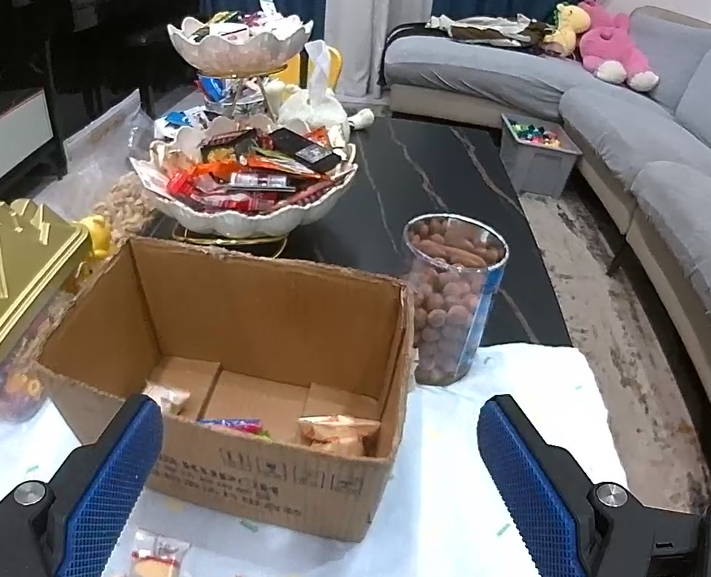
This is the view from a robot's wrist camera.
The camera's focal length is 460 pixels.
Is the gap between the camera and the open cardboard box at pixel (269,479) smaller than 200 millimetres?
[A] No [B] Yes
A
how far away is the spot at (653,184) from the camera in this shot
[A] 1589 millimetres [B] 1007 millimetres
B
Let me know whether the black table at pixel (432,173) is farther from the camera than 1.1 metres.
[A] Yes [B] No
B
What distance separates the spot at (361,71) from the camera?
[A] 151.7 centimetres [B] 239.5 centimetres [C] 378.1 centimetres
B
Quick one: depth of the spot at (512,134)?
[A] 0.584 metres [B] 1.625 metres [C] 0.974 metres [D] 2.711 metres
B
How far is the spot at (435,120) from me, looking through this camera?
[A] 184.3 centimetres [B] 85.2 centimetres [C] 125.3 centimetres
A
